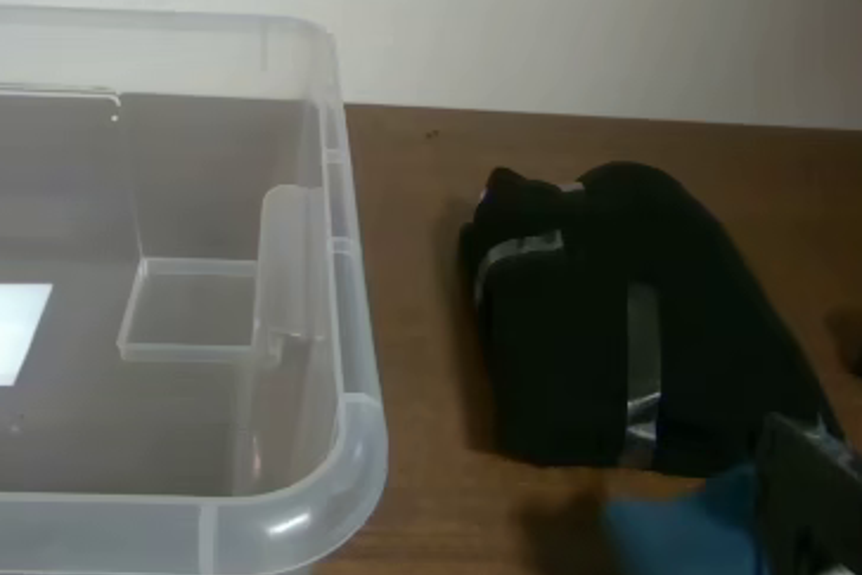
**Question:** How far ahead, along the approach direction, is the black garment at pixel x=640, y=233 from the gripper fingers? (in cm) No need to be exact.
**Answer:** About 26 centimeters

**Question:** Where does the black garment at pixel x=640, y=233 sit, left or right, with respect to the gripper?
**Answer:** Right

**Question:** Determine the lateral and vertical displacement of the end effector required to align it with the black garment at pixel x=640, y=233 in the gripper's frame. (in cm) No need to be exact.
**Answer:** 15 centimeters to the right, 10 centimeters down

